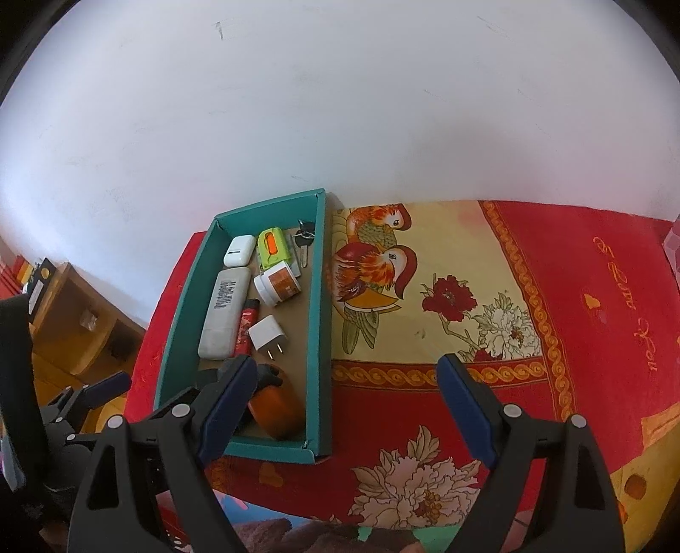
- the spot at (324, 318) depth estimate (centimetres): 26
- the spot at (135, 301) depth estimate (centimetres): 72
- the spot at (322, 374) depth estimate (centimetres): 22
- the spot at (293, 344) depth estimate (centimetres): 28
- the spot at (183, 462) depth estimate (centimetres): 5
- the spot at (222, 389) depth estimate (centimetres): 8
